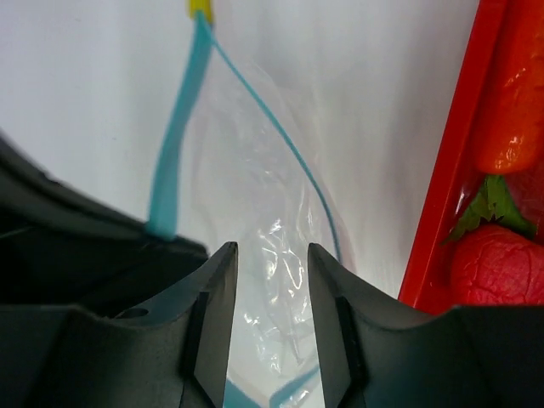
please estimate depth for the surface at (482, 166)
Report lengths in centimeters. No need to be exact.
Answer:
About 23 cm
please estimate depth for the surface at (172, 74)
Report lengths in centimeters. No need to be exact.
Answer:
About 40 cm
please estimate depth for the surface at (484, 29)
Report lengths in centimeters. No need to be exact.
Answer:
About 19 cm
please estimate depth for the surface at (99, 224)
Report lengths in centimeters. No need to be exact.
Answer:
About 13 cm
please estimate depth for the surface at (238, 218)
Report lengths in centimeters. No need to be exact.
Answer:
About 37 cm
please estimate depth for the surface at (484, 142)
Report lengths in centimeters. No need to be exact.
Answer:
About 23 cm
